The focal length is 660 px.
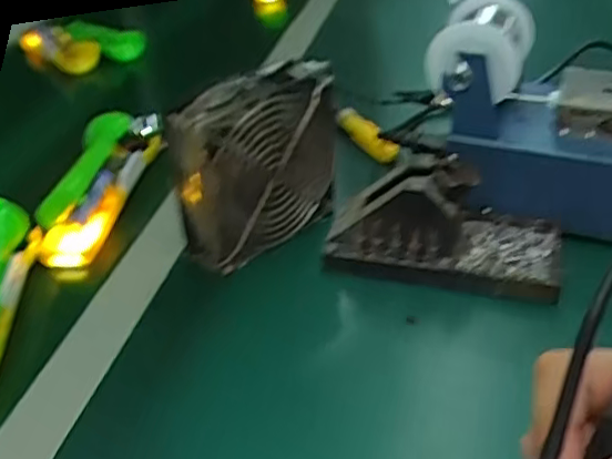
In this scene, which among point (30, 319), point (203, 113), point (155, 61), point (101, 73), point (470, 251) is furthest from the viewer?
point (155, 61)

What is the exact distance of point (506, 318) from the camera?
431 millimetres

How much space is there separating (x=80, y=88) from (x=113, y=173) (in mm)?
339

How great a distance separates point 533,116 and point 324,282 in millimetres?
194

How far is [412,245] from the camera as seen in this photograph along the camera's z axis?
0.444 metres

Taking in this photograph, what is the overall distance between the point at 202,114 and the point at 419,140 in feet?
0.604

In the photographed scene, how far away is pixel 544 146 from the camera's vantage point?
0.452 meters

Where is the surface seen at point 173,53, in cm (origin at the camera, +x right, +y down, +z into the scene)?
(-24.8, -32.8, 122.7)

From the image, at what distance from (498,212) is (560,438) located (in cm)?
31.2

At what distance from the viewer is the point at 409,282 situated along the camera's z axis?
1.487ft

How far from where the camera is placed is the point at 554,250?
1.512 feet

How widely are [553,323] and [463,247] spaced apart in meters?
0.081

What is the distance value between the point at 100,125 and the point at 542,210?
0.384 m

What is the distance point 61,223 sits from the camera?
51.6 cm

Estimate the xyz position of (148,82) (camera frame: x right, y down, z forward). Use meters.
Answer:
(-0.314, -0.292, 1.304)

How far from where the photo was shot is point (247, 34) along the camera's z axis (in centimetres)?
110.5

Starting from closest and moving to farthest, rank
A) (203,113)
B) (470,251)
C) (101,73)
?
(203,113)
(470,251)
(101,73)

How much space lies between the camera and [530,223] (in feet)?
1.577

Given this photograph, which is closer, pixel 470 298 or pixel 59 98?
pixel 470 298

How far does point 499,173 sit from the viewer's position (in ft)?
1.555

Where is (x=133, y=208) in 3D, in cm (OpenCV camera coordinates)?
(-15.3, -1.8, 58.4)

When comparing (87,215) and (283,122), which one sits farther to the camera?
(87,215)
